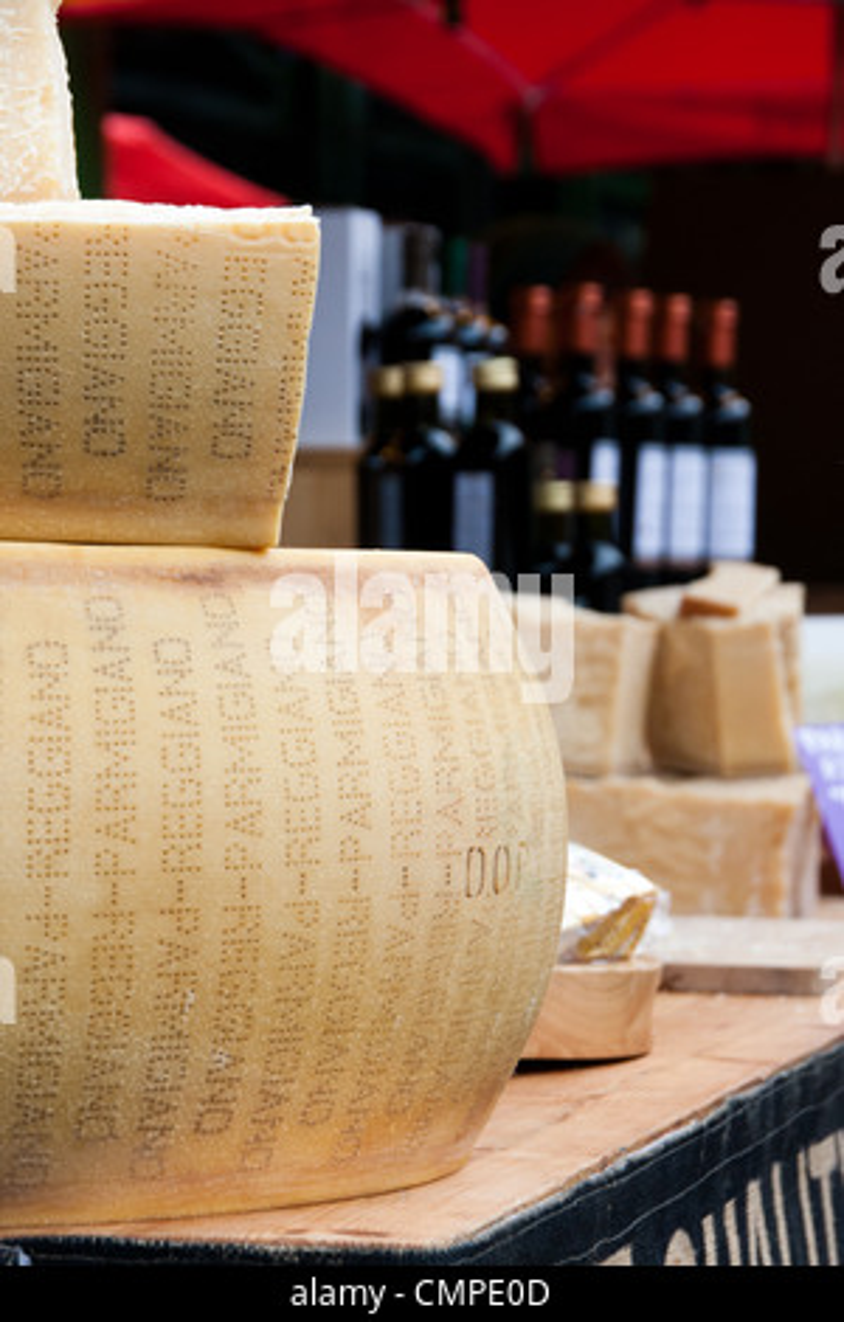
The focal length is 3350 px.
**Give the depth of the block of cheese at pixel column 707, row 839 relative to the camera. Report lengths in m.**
2.54 m

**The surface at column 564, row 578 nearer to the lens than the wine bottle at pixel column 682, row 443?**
yes

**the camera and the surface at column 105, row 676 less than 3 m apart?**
yes

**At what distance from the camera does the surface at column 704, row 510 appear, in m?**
3.39 m

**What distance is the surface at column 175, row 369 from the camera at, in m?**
1.69 m

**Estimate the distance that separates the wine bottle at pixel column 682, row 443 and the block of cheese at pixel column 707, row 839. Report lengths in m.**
1.04 m

